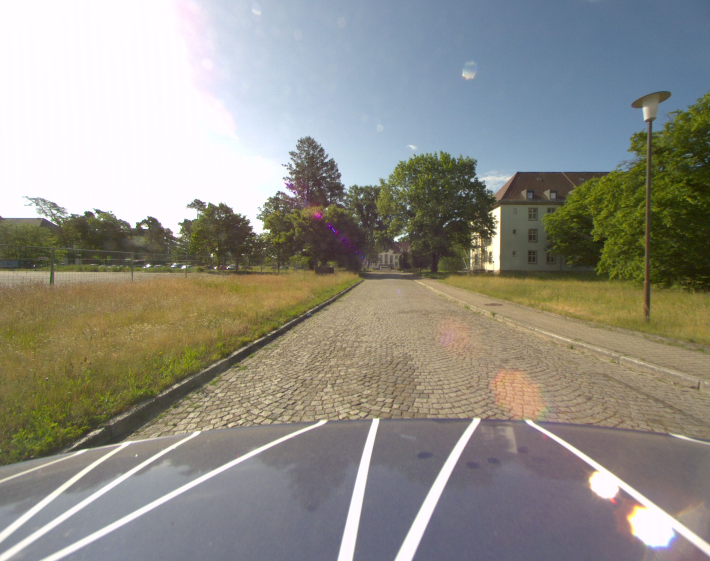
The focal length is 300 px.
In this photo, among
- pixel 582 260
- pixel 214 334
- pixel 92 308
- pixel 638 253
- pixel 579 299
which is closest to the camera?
pixel 214 334

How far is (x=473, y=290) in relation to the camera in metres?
17.7

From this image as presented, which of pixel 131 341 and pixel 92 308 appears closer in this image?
pixel 131 341

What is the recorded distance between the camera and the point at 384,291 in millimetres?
19279

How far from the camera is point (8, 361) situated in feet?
13.8

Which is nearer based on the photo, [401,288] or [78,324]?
[78,324]

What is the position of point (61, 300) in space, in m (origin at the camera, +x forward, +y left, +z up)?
(7.82, 7.08, -0.46)

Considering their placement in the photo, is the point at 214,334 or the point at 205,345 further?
the point at 214,334

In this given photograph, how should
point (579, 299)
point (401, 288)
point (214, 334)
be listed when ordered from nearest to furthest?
point (214, 334) < point (579, 299) < point (401, 288)

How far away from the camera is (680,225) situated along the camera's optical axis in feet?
37.8

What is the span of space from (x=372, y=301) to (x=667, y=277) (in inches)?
690

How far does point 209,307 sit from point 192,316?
55cm

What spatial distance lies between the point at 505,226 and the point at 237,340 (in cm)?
4893

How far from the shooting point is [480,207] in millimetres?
37762

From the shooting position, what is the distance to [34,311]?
7.28m

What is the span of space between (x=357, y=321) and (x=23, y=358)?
6726 millimetres

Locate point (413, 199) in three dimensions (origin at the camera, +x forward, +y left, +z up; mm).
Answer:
(41908, -8467, 11600)

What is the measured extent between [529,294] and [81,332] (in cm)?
1436

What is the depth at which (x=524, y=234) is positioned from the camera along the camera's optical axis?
45.8m

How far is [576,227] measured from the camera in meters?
34.2

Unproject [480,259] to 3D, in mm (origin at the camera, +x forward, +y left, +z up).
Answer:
(56625, -24732, 4061)

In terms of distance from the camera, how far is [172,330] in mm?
6530

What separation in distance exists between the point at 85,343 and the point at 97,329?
1.39 metres
